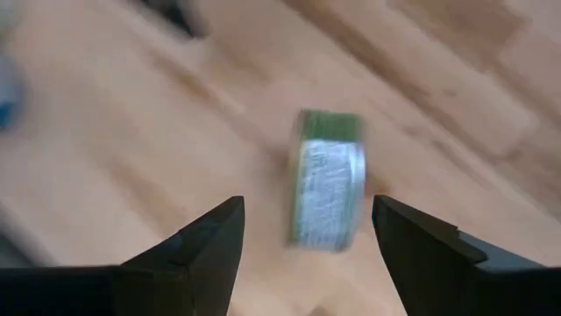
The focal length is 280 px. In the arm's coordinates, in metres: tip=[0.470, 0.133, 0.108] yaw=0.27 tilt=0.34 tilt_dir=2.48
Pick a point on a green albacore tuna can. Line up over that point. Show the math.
Green albacore tuna can: at (328, 153)
Going straight down, the gripper lands at: (320, 190)
Error right in the picture ≈ 0.004 m
Error up in the picture ≈ 0.018 m
Picture right, in the arm's axes = (cos(yaw), sin(yaw)) = (cos(0.27), sin(0.27)) = (0.964, 0.267)
Picture up, in the arm's axes = (-sin(yaw), cos(yaw)) = (-0.267, 0.964)
Move = error right × picture right + error up × picture up = 0.004 × (0.964, 0.267) + 0.018 × (-0.267, 0.964) = (-0.001, 0.018) m
Goal = tip + move = (0.470, 0.133) + (-0.001, 0.018) = (0.469, 0.151) m
Length of the move = √((-0.001)² + 0.018²) = 0.018 m
Lined up to begin with (within 0.02 m)? 0.018 < 0.02, so yes
